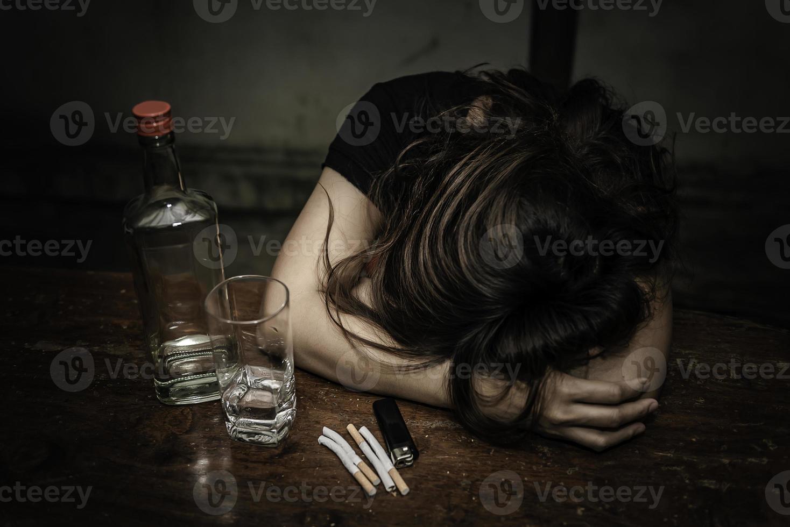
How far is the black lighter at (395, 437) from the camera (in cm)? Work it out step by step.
Endpoints: (381, 398), (408, 466)
True size ≈ 9.5 cm
Size in the image = √((408 − 381)² + (466 − 398)²) = 73 px
Focal length ≈ 600 px
Distance = focal length × true size ÷ size in the image = 600 × 9.5 ÷ 73 = 78.1 cm
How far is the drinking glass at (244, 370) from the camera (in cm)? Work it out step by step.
Endpoints: (245, 275), (257, 445)
True size ≈ 22.2 cm
Size in the image = √((257 − 245)² + (445 − 275)²) = 170 px
Distance = focal length × true size ÷ size in the image = 600 × 22.2 ÷ 170 = 78.4 cm
